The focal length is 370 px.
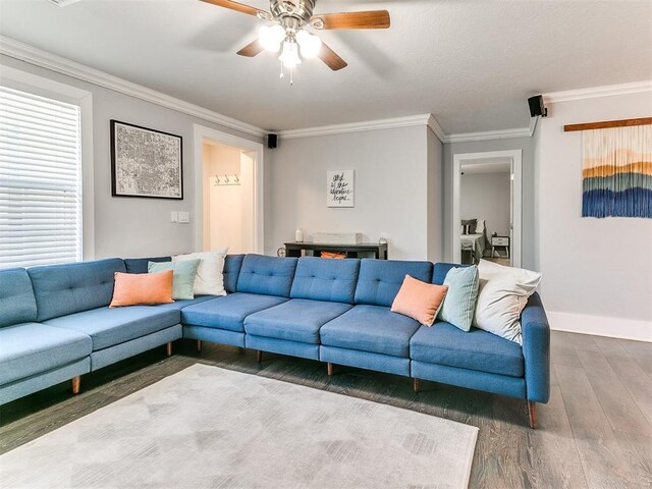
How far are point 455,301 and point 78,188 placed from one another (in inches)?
128

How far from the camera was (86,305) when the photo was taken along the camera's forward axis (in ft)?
9.75

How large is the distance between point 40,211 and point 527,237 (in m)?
5.77

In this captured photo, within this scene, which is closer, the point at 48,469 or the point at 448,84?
the point at 48,469

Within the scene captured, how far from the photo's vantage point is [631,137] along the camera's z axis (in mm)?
3615

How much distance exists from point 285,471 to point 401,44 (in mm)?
2849

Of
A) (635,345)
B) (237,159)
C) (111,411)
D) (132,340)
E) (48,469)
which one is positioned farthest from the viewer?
(237,159)

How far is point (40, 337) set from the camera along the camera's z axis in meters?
2.30

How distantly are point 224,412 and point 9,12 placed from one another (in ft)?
9.49

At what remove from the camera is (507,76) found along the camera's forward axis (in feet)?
11.2

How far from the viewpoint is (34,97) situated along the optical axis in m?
2.94

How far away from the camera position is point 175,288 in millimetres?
3414

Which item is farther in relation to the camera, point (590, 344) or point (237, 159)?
point (237, 159)

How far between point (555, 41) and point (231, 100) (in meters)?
3.07

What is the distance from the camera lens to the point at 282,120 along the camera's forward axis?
497 centimetres

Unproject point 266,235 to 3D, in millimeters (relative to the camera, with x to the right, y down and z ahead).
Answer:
(-909, -132, 5664)

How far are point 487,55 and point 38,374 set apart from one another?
383 cm

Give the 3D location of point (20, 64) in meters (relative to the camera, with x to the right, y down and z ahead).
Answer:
(-2.35, -1.38, 2.86)

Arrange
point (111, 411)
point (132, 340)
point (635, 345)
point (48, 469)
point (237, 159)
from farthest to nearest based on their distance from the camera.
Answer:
point (237, 159), point (635, 345), point (132, 340), point (111, 411), point (48, 469)

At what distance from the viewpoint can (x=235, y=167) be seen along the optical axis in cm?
608

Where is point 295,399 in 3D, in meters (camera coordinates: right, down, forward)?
(-0.20, 1.01, 2.41)

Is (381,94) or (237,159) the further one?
(237,159)

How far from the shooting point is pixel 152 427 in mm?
2080
